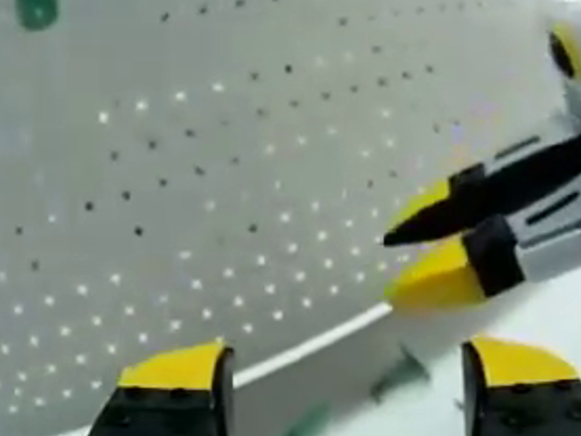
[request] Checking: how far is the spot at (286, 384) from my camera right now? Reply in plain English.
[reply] Approximately 13.5 inches.
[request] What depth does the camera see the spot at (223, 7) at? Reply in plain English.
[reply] The camera is 10.3 inches from the spot at (223, 7).
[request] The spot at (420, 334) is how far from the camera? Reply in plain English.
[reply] About 14.1 inches.
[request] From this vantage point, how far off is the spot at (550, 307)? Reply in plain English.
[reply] Somewhere near 13.1 inches.
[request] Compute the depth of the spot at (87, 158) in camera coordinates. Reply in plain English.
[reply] It's about 10.1 inches away.
